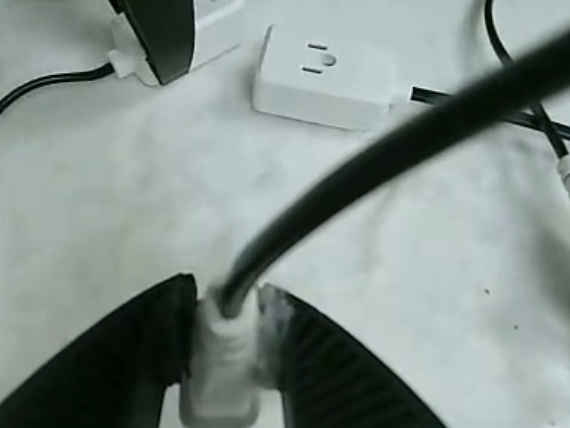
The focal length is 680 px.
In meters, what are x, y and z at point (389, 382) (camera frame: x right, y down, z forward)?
(0.016, 0.025, 0.105)

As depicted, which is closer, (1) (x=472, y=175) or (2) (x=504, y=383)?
(2) (x=504, y=383)

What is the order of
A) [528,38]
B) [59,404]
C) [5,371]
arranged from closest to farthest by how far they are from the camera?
1. [59,404]
2. [5,371]
3. [528,38]

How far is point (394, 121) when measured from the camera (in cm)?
26.4

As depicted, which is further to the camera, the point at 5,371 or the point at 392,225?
the point at 392,225

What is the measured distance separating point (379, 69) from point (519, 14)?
8.9cm

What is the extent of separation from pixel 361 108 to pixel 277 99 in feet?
0.101

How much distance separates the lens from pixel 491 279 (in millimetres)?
229

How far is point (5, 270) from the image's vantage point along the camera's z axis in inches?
8.73

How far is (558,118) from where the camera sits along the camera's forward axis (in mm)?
269

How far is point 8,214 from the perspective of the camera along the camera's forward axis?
234mm

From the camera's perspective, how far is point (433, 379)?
0.210 meters

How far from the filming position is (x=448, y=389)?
0.684ft

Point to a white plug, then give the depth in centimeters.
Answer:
(217, 379), 12.2 centimeters

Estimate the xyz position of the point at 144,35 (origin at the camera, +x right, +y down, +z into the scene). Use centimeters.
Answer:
(-4.4, -5.6, 20.9)

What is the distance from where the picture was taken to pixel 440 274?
22.9cm

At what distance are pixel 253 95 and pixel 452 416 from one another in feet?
0.431

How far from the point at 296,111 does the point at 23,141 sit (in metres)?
0.105
